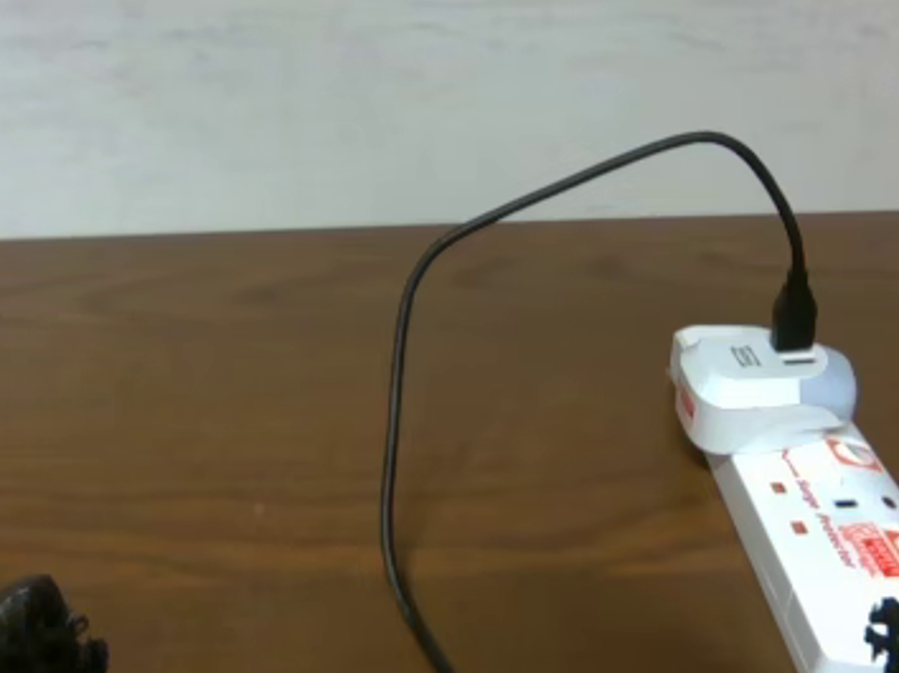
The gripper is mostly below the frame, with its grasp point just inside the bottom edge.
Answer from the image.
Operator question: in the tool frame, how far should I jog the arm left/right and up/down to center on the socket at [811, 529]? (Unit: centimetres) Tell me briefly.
Go 12.5 centimetres to the right and 11.5 centimetres down.
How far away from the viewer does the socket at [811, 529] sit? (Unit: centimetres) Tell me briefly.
The socket at [811, 529] sits about 30.3 centimetres away.
